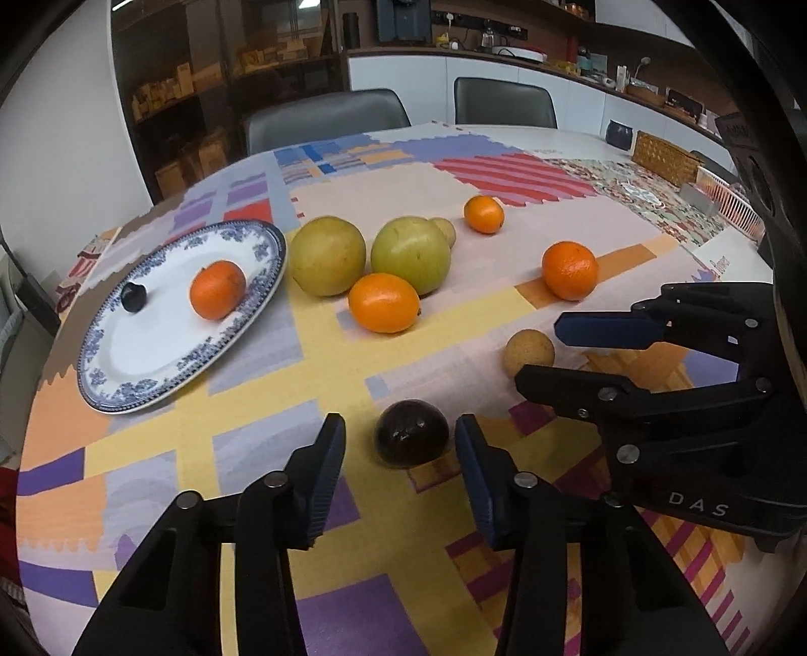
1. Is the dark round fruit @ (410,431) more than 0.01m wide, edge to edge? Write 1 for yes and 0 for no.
1
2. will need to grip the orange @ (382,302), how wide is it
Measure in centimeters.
3.7cm.
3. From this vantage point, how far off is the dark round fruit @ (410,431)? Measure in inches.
4.4in.
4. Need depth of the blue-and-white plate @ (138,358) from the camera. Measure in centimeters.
16.7cm.
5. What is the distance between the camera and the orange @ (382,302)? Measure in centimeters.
15.5cm.
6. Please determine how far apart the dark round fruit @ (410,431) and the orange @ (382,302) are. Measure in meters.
0.070m.
